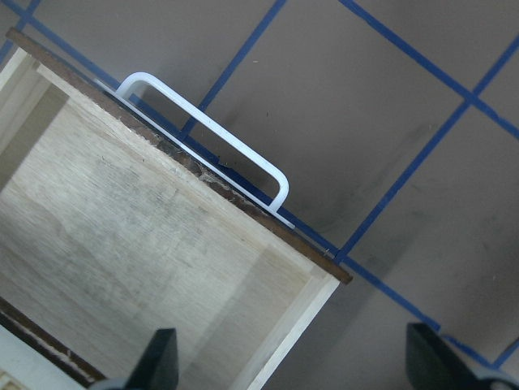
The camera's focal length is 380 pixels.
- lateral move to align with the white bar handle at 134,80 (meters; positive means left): 0.12
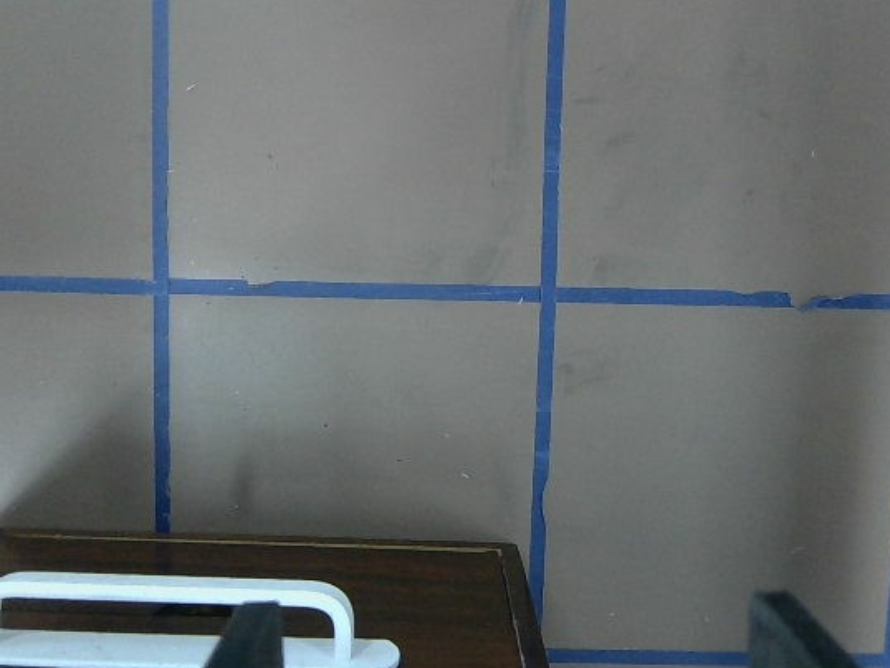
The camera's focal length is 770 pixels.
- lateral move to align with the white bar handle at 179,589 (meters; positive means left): 0.13
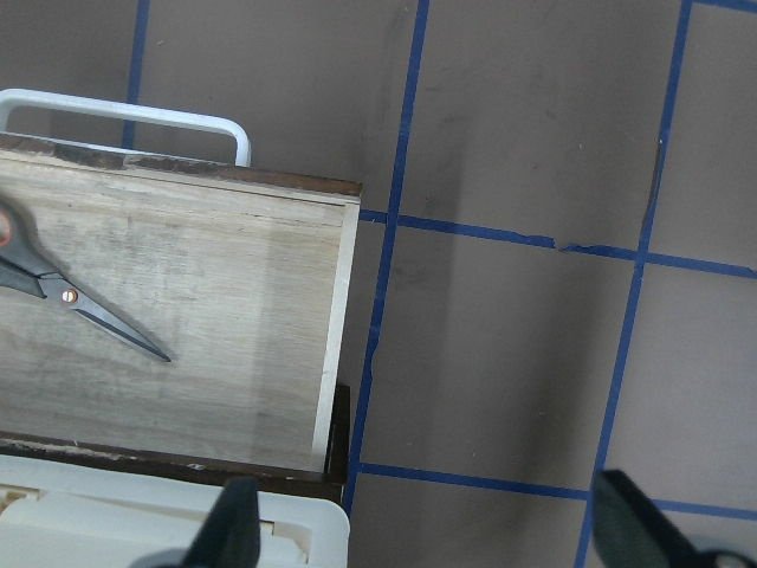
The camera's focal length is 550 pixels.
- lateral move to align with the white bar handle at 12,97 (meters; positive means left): 0.25
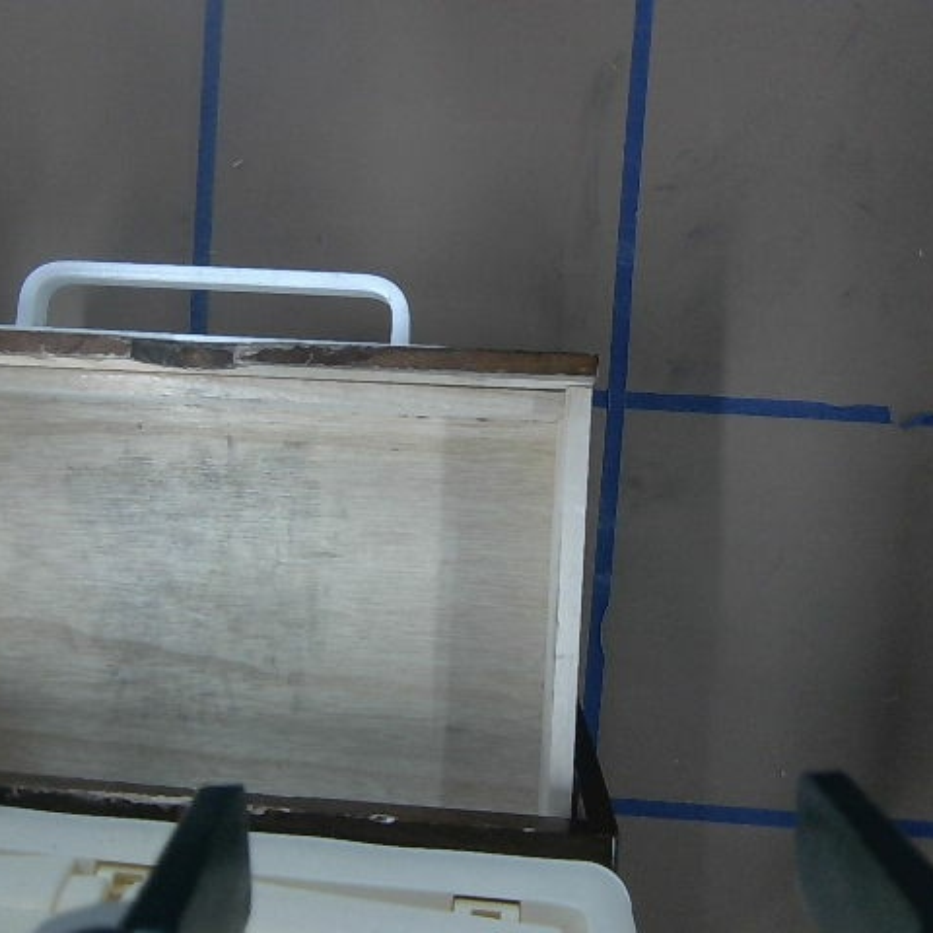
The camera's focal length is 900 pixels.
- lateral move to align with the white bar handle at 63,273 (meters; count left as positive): 0.18
